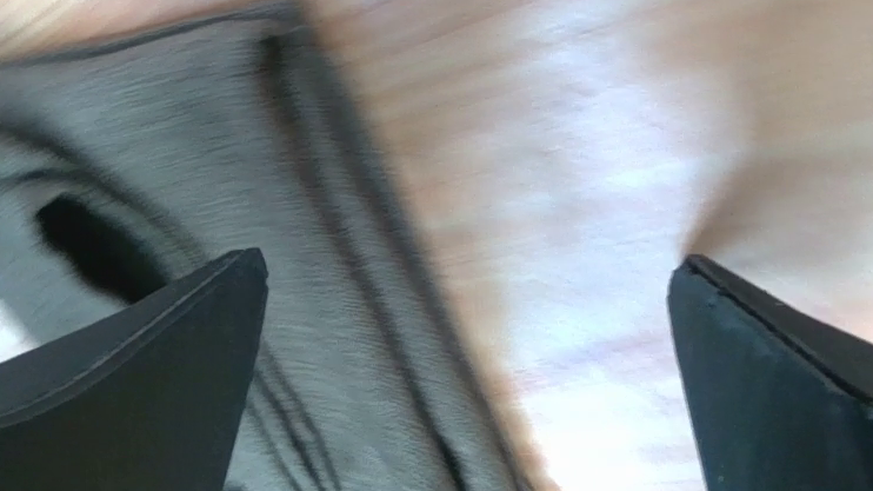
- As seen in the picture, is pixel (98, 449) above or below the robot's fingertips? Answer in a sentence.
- Pixel (98, 449) appears below the robot's fingertips in the picture.
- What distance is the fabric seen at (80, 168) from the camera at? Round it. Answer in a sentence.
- Its depth is about 8 inches.
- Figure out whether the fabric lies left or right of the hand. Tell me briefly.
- Left.
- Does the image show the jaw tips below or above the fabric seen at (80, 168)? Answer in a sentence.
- The jaw tips appear below the fabric seen at (80, 168) in the image.
